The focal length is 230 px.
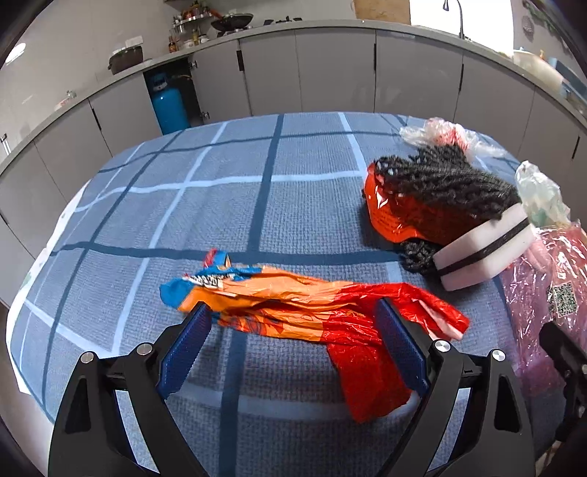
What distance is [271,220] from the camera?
193 millimetres

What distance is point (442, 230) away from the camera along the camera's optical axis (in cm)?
12.6

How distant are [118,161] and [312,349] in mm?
505

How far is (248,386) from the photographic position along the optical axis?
0.351ft

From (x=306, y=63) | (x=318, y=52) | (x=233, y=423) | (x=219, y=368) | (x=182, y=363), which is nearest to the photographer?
(x=182, y=363)

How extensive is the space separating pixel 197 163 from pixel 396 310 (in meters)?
0.293

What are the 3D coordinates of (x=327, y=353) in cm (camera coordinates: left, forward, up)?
(-2.1, 11.7, -6.4)

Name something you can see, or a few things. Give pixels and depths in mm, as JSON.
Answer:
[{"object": "red foil pouch", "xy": [396, 216], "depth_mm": 142}, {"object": "tabletop", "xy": [227, 183], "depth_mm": 237}]

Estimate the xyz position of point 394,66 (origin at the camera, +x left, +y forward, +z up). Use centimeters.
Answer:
(-48.6, 74.7, 82.1)

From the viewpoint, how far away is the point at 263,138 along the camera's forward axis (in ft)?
0.992

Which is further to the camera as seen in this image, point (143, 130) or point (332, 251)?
point (143, 130)

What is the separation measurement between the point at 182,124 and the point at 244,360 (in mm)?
1819

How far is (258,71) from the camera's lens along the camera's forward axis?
1.074 meters

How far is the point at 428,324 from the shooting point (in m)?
0.105

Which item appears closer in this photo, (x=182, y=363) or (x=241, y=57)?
(x=182, y=363)

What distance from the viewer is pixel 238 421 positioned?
0.093 meters

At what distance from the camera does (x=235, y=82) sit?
1181 millimetres

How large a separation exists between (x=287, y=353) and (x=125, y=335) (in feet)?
0.415
